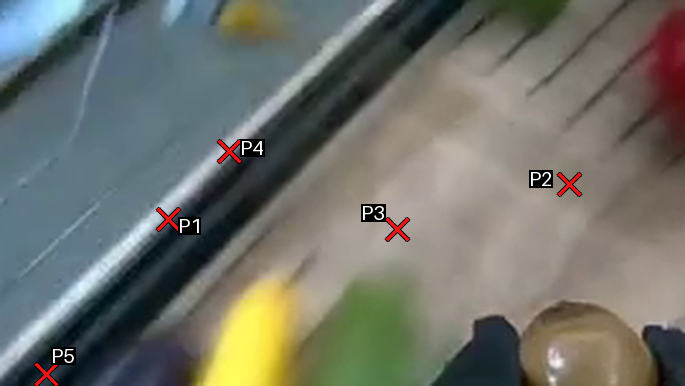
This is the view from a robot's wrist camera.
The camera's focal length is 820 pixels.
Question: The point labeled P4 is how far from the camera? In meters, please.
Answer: 0.385

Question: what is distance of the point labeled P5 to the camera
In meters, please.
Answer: 0.338

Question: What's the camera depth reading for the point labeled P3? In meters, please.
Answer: 0.368

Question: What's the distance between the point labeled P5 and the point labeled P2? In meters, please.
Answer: 0.227

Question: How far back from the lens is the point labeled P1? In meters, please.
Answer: 0.367

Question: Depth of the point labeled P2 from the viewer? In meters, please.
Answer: 0.365

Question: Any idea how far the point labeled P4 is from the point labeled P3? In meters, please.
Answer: 0.083

